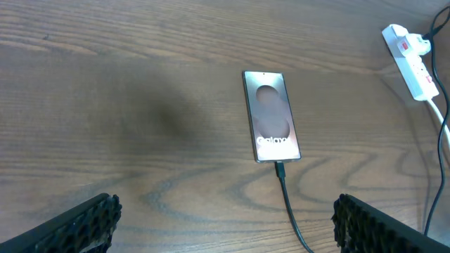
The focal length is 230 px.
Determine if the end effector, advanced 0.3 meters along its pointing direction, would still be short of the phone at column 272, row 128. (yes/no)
No.
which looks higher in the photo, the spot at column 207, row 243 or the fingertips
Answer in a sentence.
In the photo, the fingertips appear higher than the spot at column 207, row 243.
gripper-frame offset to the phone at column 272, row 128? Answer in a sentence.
Measured from the fingertips in the gripper's frame, the phone at column 272, row 128 lies 0.07 meters to the right, 0.09 meters down and 0.26 meters forward.
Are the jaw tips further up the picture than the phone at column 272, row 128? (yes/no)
No.
